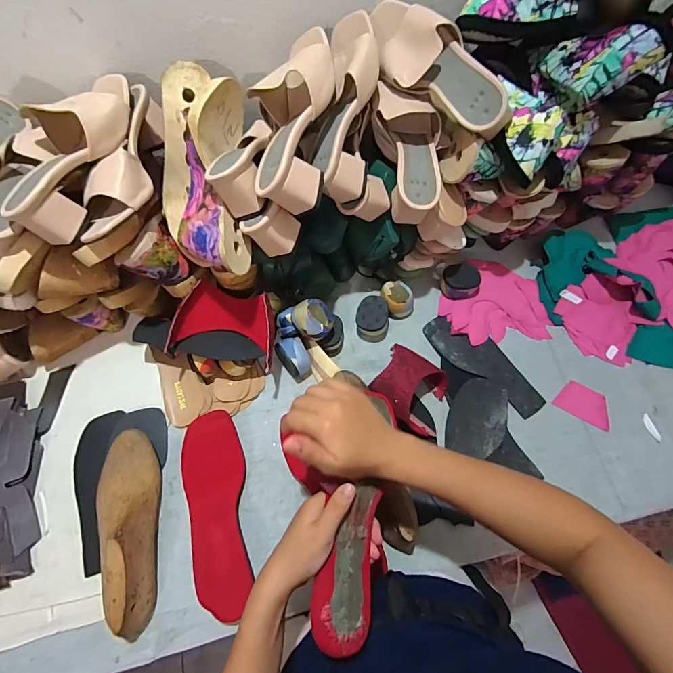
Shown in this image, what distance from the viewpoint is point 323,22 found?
513 mm

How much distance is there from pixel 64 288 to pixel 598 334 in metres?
0.801

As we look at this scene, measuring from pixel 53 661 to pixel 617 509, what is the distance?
0.747m

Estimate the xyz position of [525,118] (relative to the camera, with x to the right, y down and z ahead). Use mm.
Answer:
(245, -282, 495)

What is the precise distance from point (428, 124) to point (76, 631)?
0.812 m

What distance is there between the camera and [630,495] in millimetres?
535

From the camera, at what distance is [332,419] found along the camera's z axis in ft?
1.154

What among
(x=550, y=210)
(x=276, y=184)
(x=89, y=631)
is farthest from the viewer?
(x=550, y=210)

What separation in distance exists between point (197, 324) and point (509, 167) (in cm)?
48.5

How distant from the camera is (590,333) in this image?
63.0 cm

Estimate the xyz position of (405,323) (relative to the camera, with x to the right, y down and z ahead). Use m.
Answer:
(0.119, -0.022, 0.656)

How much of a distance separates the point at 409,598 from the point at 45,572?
18.62 inches

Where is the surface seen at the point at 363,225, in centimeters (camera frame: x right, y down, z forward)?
(4.0, -16.6, 57.4)

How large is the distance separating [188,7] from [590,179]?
0.599 meters

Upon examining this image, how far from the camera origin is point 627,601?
273 mm

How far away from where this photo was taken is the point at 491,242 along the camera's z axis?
703 millimetres

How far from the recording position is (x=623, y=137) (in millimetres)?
520

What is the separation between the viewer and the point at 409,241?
60.0cm

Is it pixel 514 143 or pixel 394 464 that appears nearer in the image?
pixel 394 464

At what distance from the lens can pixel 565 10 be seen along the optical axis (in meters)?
0.488

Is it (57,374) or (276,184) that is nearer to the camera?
(276,184)

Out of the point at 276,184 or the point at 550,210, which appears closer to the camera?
the point at 276,184

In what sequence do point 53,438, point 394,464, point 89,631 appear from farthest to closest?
point 53,438 → point 89,631 → point 394,464
